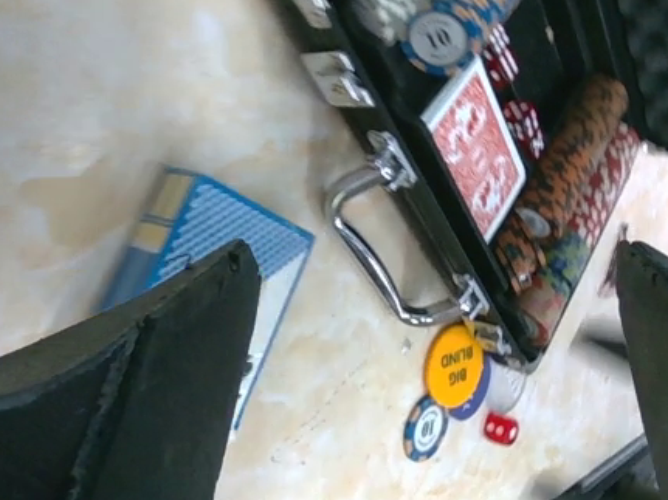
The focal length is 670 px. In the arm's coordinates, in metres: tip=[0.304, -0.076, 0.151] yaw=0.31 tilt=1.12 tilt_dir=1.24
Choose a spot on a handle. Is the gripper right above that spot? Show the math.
Handle: pixel (385, 171)
Spot straight below the gripper: (130, 208)
Offset right in the image ≈ 0.103 m
Offset up in the image ≈ 0.010 m
Image right, in the arm's axes = (cos(yaw), sin(yaw)) = (cos(0.31), sin(0.31)) = (0.952, 0.305)
Image up, in the arm's axes = (-sin(yaw), cos(yaw)) = (-0.305, 0.952)
Move = offset right * image right + offset up * image up = 0.103 * (0.952, 0.305) + 0.010 * (-0.305, 0.952) = (0.095, 0.041) m
New position = tip + move = (0.304, -0.076) + (0.095, 0.041) = (0.399, -0.035) m
Length of the move = sqrt(0.095^2 + 0.041^2) = 0.103 m
Lined up (within 0.02 m)? 0.103 >= 0.02, so no
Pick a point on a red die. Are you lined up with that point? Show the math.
Red die: pixel (499, 424)
Spot straight below the gripper: (130, 208)
Offset right in the image ≈ 0.254 m
Offset up in the image ≈ -0.171 m
Image right, in the arm's axes = (cos(yaw), sin(yaw)) = (cos(0.31), sin(0.31)) = (0.952, 0.305)
Image up, in the arm's axes = (-sin(yaw), cos(yaw)) = (-0.305, 0.952)
Move = offset right * image right + offset up * image up = 0.254 * (0.952, 0.305) + (-0.171) * (-0.305, 0.952) = (0.294, -0.085) m
New position = tip + move = (0.304, -0.076) + (0.294, -0.085) = (0.598, -0.161) m
Length of the move = sqrt(0.294^2 + (-0.085)^2) = 0.306 m
Lined up (within 0.02 m)? 0.306 >= 0.02, so no
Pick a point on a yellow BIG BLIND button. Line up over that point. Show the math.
Yellow BIG BLIND button: pixel (454, 364)
Spot straight below the gripper: (130, 208)
Offset right in the image ≈ 0.200 m
Offset up in the image ≈ -0.113 m
Image right, in the arm's axes = (cos(yaw), sin(yaw)) = (cos(0.31), sin(0.31)) = (0.952, 0.305)
Image up, in the arm's axes = (-sin(yaw), cos(yaw)) = (-0.305, 0.952)
Move = offset right * image right + offset up * image up = 0.200 * (0.952, 0.305) + (-0.113) * (-0.305, 0.952) = (0.225, -0.047) m
New position = tip + move = (0.304, -0.076) + (0.225, -0.047) = (0.529, -0.123) m
Length of the move = sqrt(0.225^2 + (-0.047)^2) = 0.230 m
Already lined up (within 0.02 m)? 0.230 >= 0.02, so no
